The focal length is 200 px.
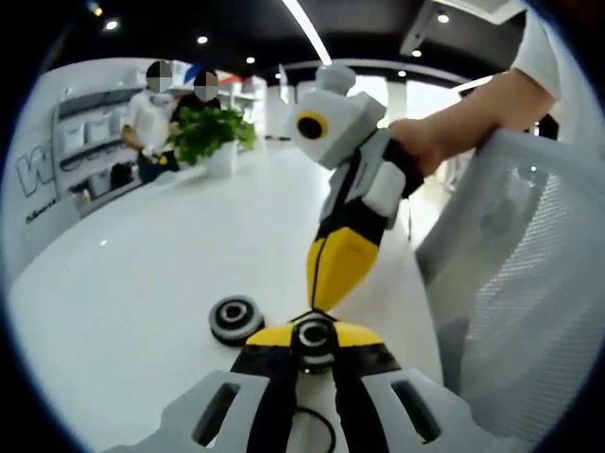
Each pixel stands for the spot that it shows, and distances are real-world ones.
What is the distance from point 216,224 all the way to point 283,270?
180mm

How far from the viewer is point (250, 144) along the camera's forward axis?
0.71 metres

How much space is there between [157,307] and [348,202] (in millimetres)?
205

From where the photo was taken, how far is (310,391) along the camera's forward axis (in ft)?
0.32

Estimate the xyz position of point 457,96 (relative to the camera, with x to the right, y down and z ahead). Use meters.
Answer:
(3.696, -3.381, 3.106)

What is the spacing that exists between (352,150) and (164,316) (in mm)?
231

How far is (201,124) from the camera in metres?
0.57

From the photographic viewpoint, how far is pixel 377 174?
0.11 meters

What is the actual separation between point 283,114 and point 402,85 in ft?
10.20

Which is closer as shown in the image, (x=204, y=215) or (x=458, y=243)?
(x=458, y=243)

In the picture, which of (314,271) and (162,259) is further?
(162,259)

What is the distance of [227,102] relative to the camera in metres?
2.81

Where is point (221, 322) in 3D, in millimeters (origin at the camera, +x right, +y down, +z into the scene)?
(-63, 66, 126)

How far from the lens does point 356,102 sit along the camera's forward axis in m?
0.13

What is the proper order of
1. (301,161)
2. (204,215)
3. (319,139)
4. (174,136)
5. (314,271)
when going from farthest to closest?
(301,161), (174,136), (204,215), (319,139), (314,271)

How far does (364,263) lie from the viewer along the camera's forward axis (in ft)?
0.36

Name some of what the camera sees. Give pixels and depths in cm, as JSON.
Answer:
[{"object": "held wheel", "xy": [315, 338], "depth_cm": 11.2}]

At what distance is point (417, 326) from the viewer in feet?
0.44
